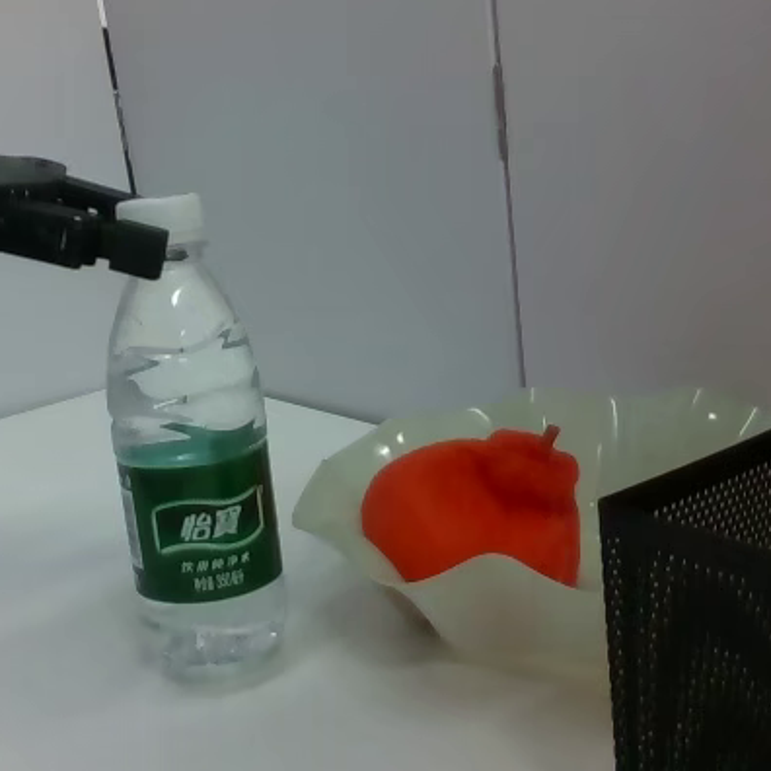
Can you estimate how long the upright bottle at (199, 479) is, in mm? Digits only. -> 181
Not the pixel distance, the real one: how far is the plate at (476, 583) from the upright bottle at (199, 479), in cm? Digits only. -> 10.6
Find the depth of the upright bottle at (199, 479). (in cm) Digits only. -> 43.3
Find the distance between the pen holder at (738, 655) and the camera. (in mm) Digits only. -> 273
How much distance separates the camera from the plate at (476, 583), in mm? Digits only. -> 402
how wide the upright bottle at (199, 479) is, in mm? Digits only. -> 60
